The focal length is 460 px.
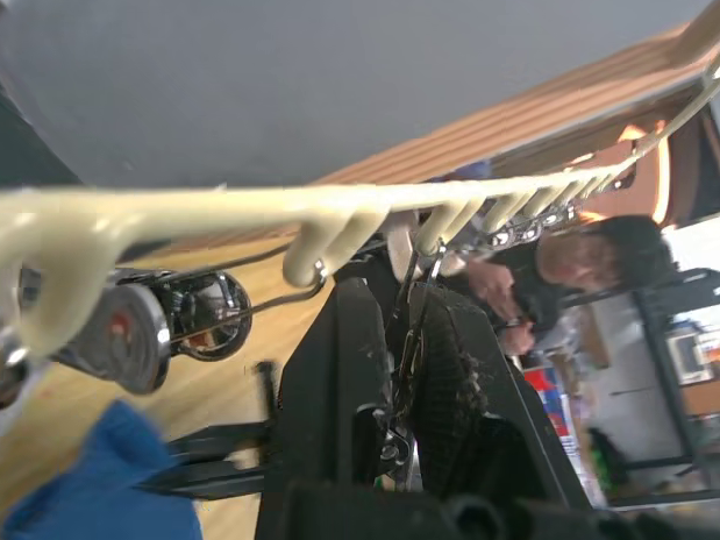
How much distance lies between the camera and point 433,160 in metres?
0.50

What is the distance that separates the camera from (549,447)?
61 mm

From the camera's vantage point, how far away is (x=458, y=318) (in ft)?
0.26

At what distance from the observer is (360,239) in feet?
0.25

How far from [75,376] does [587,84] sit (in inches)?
18.52

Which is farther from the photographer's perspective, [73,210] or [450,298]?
[450,298]

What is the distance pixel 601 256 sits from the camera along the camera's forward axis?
91.6 cm

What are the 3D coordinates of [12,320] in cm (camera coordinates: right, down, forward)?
(-7.0, 1.0, 9.1)

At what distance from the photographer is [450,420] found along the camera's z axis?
0.220ft

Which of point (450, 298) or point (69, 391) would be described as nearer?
point (450, 298)

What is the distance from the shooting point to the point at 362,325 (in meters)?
0.07

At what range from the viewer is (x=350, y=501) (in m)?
0.05

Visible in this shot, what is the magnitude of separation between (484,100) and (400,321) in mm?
448

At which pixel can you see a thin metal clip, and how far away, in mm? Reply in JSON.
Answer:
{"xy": [411, 340], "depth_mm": 84}

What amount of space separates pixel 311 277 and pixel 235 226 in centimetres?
1.8

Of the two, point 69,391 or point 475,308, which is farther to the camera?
point 69,391

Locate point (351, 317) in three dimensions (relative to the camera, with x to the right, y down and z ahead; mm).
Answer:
(-1, 8, 76)

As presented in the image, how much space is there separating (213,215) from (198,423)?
1.155 feet
